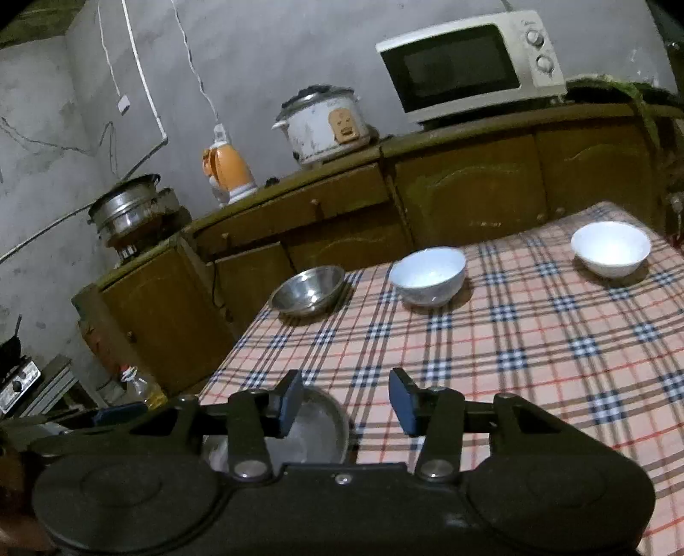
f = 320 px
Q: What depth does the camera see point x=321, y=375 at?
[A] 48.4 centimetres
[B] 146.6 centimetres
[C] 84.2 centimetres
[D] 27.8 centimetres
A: A
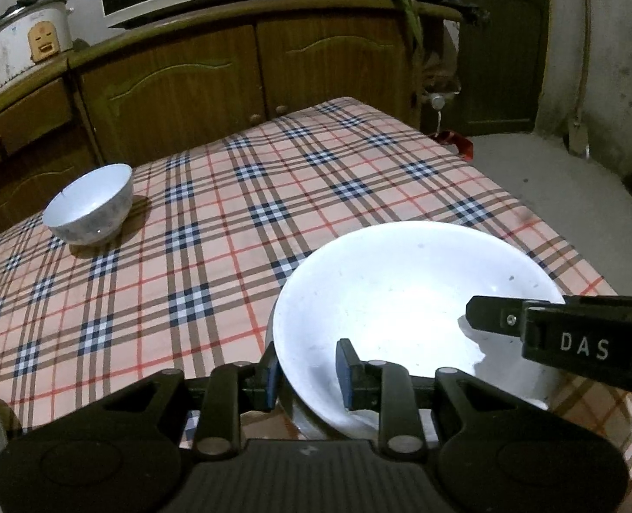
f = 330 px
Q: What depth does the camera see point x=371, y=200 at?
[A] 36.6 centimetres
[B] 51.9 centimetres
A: A
